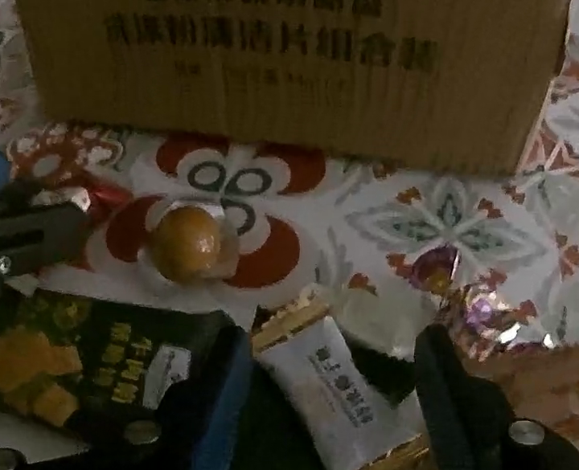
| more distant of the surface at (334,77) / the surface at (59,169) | surface at (59,169) |
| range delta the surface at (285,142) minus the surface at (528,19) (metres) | 0.069 |
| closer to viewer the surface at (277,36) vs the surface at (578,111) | surface at (277,36) |
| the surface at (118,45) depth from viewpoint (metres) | 0.188 |
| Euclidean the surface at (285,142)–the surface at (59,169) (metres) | 0.106 |
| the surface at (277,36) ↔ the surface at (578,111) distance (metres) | 0.184 |
